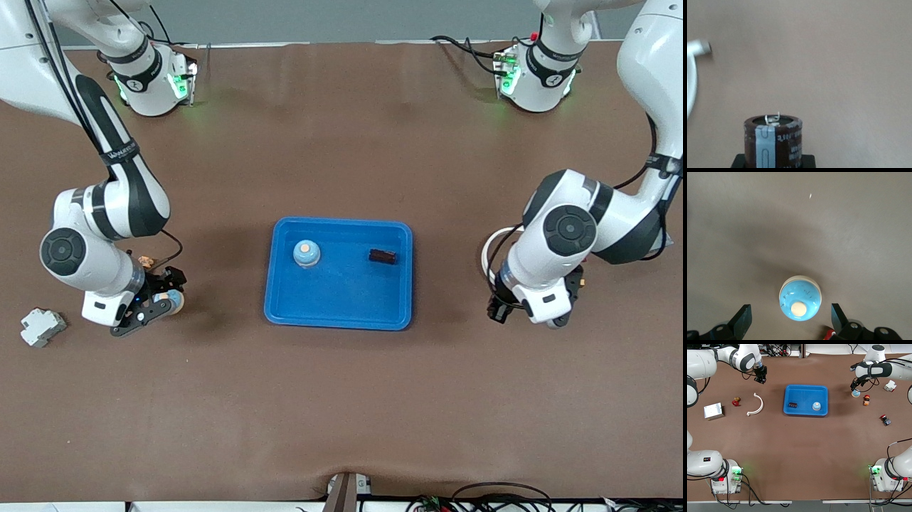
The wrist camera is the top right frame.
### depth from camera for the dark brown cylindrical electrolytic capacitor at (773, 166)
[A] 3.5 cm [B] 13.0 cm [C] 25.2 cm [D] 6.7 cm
B

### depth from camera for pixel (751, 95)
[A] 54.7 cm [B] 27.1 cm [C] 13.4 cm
B

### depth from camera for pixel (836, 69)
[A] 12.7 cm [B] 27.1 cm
B

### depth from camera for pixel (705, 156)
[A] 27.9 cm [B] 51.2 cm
A

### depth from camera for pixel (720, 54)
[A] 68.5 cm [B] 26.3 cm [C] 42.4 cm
B

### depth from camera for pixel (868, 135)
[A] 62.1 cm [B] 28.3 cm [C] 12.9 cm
B

